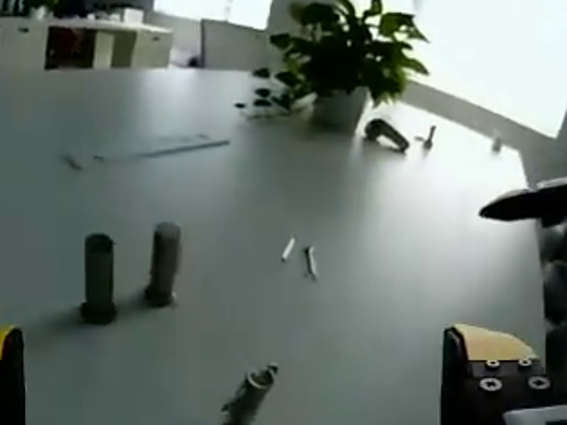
How long would a straight line from the spot at pixel column 290, row 53 to the potted plant at column 344, row 60 be? Tell me briefly. Best guess: 13.8 cm.
Is the potted plant at column 344, row 60 or the spot at pixel column 477, row 159 the nearer one? Tell me briefly. The potted plant at column 344, row 60, it seems.
how much farther is the spot at pixel column 215, row 260 compared to the spot at pixel column 139, row 409
Tell me briefly. Roughly 15.7 cm farther from the camera.
Check which of the spot at pixel column 143, row 90 and the spot at pixel column 162, row 371 is farther from the camera. Tell me briefly. The spot at pixel column 143, row 90, I'd say.
I'd like the distance from the camera to the spot at pixel column 197, row 121. Tell me briefly. About 71.4 cm.
